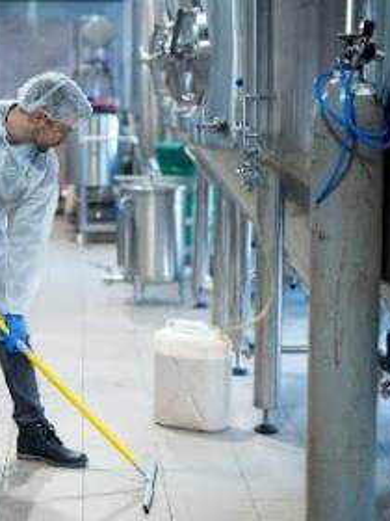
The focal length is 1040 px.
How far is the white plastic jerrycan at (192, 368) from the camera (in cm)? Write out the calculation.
Opposite edges: (192, 319), (192, 430)
Real size ~ 33.4 cm
Apparent size = 430 - 319 = 111 px
Depth = focal length * real size / apparent size = 1040 * 33.4 / 111 = 312.9 cm
